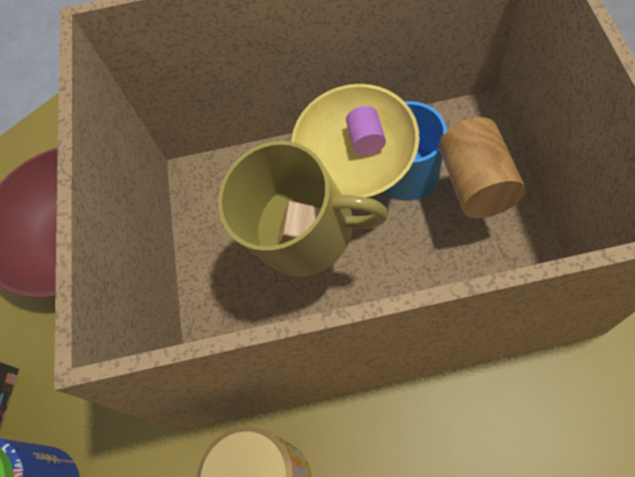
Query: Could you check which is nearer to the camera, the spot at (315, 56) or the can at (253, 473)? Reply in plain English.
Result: It's the can at (253, 473).
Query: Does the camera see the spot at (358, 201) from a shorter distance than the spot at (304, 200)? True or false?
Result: True
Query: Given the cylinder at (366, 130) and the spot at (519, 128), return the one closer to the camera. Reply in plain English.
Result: the cylinder at (366, 130)
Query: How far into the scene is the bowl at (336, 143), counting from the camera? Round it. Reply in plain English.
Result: 54 centimetres.
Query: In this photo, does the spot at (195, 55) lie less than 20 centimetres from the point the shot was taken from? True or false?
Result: False
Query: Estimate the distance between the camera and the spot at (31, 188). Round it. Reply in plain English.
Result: I'd estimate 63 centimetres.
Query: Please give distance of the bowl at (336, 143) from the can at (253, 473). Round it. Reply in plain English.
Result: approx 29 centimetres
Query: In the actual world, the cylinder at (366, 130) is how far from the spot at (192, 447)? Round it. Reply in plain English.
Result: 32 centimetres or so.
